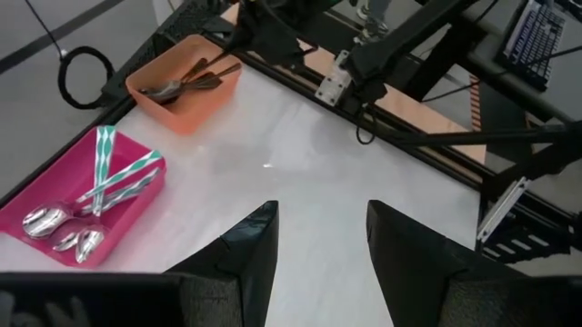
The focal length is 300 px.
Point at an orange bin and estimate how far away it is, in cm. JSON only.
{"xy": [183, 114], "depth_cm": 51.1}
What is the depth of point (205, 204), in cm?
50.1
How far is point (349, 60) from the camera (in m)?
0.577
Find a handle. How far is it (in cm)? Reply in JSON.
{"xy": [152, 157], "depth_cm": 42.8}
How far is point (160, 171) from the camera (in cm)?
44.7
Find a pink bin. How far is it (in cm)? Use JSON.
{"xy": [61, 184], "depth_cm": 43.0}
